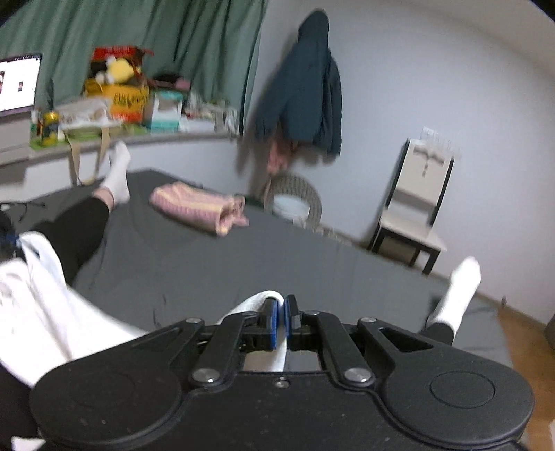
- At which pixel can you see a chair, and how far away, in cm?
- (415, 194), 152 cm
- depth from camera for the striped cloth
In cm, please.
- Approximately 63 cm.
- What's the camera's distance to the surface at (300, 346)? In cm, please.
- 10 cm.
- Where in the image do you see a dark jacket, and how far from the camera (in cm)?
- (305, 86), 131 cm
